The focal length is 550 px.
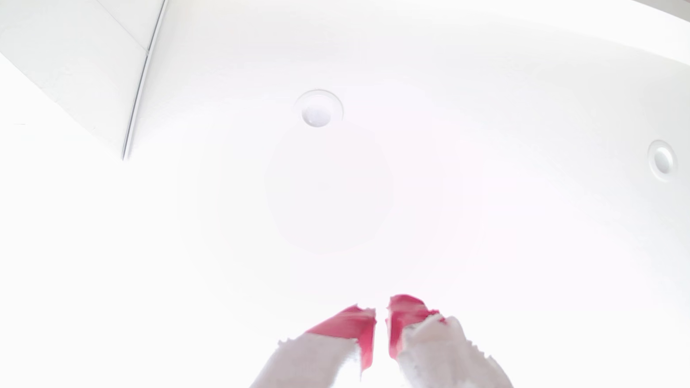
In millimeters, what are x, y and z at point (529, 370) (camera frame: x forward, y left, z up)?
(417, -156, -149)

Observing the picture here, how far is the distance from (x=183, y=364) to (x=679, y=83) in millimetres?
579

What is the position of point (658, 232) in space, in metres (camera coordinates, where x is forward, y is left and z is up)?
(0.449, -0.306, -0.037)

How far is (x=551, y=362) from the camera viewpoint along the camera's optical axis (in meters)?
0.419

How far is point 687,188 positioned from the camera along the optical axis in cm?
46.2

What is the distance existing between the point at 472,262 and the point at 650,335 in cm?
20.6

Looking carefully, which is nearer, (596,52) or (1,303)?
(1,303)

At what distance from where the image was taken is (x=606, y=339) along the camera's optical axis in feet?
1.395

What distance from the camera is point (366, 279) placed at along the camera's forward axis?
42.6 centimetres

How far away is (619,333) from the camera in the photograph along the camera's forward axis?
16.81 inches

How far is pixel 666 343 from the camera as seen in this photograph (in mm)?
427

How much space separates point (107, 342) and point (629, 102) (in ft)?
1.772

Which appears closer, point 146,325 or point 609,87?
point 146,325

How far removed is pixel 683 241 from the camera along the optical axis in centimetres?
44.9

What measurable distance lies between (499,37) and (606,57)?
0.124m

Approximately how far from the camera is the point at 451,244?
1.426 feet

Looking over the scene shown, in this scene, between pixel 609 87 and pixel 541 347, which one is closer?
pixel 541 347

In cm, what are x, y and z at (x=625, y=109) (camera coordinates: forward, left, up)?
(47.5, -28.1, 8.6)

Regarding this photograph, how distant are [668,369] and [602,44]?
343mm

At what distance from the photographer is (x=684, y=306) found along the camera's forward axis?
0.436 metres

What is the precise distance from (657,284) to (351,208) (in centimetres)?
30.6
